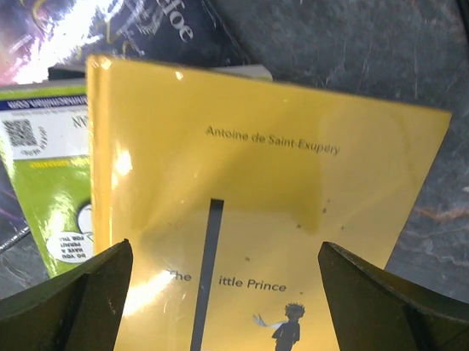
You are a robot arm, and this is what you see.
(1) Is my end effector aligned on the yellow book inside 0.01 metres? Yes or no?
Solution: no
(2) Is my end effector aligned on the cover located at (x=12, y=39) inside 0.05 metres? Yes or no?
Solution: no
(3) In the direction the gripper is pointing, how far off is the cover located at (x=12, y=39)?
Solution: approximately 0.101 metres
(4) How far back from the lens is the yellow book?
Solution: approximately 0.146 metres
